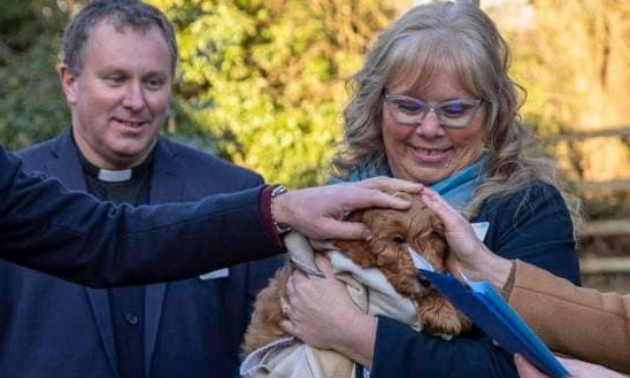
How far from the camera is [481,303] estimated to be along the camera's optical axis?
101 inches

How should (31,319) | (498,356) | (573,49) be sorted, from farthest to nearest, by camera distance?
(573,49) > (31,319) > (498,356)

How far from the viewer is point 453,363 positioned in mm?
2964

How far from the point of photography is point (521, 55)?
51.6ft

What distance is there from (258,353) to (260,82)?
30.9 feet

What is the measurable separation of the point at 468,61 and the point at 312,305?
2.26 ft

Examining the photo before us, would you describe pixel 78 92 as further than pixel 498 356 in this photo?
Yes

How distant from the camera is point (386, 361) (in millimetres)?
2944

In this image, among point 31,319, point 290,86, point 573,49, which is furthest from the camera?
point 573,49

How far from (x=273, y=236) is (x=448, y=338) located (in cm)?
56

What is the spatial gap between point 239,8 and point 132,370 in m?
9.57

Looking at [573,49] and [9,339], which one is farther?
[573,49]

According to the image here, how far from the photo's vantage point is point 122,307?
3.93 meters

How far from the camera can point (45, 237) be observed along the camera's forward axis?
333 cm

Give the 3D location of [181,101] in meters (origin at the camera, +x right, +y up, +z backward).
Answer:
(-1.04, 0.68, -11.11)

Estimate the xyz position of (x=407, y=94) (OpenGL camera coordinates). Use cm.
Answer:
(21, 22, -330)

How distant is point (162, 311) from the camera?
393cm

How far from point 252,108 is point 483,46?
8.82 metres

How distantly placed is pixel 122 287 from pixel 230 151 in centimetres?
766

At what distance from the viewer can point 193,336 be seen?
393cm

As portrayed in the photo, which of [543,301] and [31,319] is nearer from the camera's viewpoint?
[543,301]

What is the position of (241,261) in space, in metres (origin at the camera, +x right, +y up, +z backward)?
(-0.18, -0.17, -3.43)

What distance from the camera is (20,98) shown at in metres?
11.1
